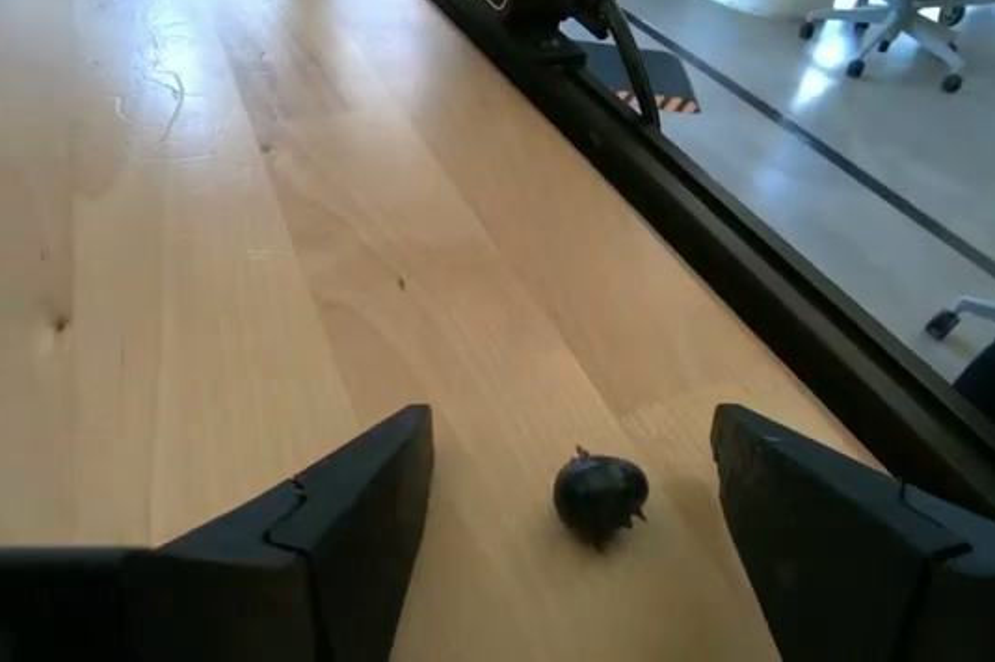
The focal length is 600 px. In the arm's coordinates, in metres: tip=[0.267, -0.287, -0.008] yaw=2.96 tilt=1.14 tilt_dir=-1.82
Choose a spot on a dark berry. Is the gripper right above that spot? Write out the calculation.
Dark berry: at (601, 497)
Where the gripper would land: (556, 453)
Offset right in the picture ≈ 0.004 m
Offset up in the picture ≈ -0.013 m
Picture right, in the arm's axes = (cos(yaw), sin(yaw)) = (cos(2.96), sin(2.96)) = (-0.984, 0.181)
Picture up, in the arm's axes = (-sin(yaw), cos(yaw)) = (-0.181, -0.984)
Move = offset right · picture right + offset up · picture up = 0.004 · (-0.984, 0.181) + (-0.013) · (-0.181, -0.984) = (-0.002, 0.014) m
New position = tip + move = (0.267, -0.287) + (-0.002, 0.014) = (0.265, -0.273) m
Length of the move = √((-0.002)² + 0.014²) = 0.014 m
Lined up (within 0.02 m)? 0.014 < 0.02, so yes
